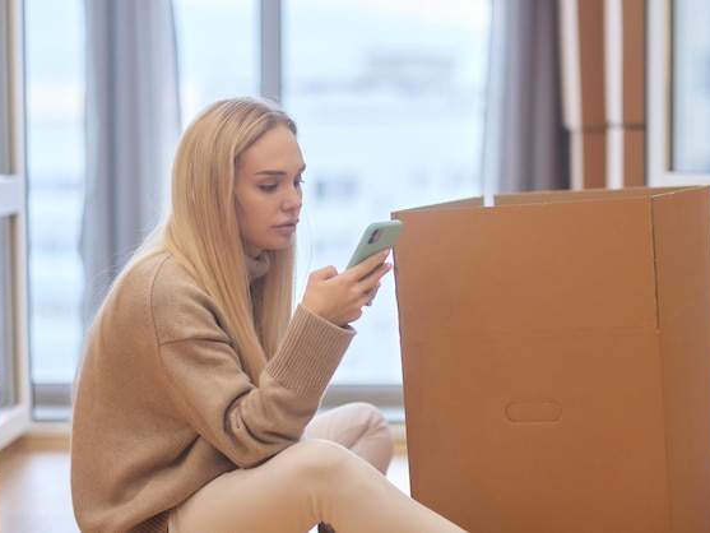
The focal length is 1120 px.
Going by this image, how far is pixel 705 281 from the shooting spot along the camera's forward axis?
174 centimetres

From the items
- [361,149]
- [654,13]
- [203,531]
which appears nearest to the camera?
[203,531]

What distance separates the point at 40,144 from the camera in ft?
10.6

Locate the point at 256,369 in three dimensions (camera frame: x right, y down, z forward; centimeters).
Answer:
(-15, 15, 166)

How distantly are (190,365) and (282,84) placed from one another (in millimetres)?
1821

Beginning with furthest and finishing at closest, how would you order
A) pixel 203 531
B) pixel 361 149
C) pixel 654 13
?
pixel 361 149
pixel 654 13
pixel 203 531

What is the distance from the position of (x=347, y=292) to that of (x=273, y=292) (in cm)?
29

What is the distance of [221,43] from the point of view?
3.23 metres

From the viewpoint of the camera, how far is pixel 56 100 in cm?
322

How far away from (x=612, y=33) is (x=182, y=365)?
69.2 inches

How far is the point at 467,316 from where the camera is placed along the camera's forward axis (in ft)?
5.19

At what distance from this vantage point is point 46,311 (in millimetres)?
3275

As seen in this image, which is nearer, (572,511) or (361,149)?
(572,511)

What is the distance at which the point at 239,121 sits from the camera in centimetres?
167

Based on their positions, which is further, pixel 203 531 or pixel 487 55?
pixel 487 55

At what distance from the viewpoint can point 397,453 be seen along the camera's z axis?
3006mm

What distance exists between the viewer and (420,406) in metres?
1.61

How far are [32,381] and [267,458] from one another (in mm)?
1820

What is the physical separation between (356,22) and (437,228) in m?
1.84

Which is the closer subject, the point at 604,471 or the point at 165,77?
the point at 604,471

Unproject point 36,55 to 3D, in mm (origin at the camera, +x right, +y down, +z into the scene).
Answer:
(-911, -603, 3204)

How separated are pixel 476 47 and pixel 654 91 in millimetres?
641

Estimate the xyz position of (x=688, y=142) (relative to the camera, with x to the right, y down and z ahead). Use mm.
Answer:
(820, -305, 2760)
